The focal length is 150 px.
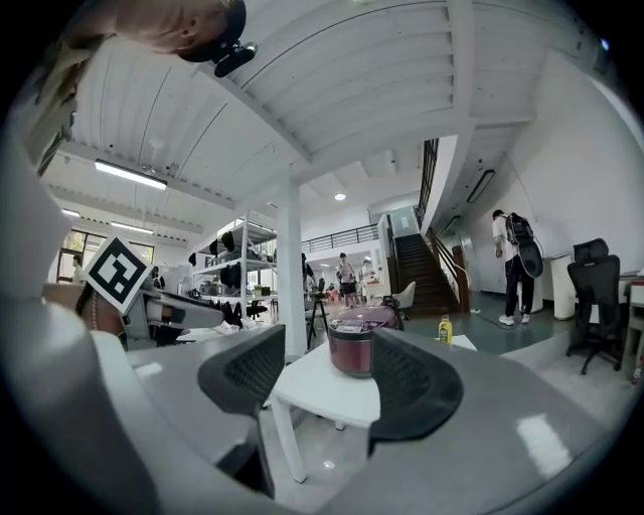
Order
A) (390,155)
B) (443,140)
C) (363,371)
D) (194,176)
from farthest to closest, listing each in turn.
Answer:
(390,155) > (194,176) > (443,140) > (363,371)

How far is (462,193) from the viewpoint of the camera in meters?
2.692

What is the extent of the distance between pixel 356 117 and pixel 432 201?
10.078ft

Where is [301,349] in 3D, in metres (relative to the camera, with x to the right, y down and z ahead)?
(-0.294, 1.146, 1.605)

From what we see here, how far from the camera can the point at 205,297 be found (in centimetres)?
196.6

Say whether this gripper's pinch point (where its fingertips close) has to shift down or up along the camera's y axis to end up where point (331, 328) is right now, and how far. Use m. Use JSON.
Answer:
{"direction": "down", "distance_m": 0.216}

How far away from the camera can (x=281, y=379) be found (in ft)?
1.545

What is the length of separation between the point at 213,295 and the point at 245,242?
1213mm

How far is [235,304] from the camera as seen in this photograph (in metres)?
1.452

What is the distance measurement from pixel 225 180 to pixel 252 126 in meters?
1.183

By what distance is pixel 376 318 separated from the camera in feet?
1.628

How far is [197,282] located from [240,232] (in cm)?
178.7

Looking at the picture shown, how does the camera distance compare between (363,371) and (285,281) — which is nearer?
(363,371)

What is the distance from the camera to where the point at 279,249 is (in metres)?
1.827

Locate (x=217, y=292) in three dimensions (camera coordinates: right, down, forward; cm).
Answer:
(-152.7, 55.2, 183.3)

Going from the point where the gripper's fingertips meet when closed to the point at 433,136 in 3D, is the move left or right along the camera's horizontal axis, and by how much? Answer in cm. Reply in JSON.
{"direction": "right", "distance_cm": 124.8}

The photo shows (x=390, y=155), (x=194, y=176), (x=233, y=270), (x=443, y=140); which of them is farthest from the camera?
(x=390, y=155)

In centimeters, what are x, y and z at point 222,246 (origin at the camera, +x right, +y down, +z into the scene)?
(-145.2, -8.7, 188.6)

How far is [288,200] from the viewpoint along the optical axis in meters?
1.902

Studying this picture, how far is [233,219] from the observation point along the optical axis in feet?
9.615

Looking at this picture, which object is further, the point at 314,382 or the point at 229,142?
the point at 229,142

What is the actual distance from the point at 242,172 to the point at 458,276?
422.3cm

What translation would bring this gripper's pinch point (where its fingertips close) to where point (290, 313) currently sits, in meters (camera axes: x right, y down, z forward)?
(-0.395, 0.622, 1.495)

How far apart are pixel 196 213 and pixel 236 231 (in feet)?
8.120

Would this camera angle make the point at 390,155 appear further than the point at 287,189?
Yes

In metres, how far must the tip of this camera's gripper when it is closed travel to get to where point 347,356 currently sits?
0.448

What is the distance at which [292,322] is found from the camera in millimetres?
1582
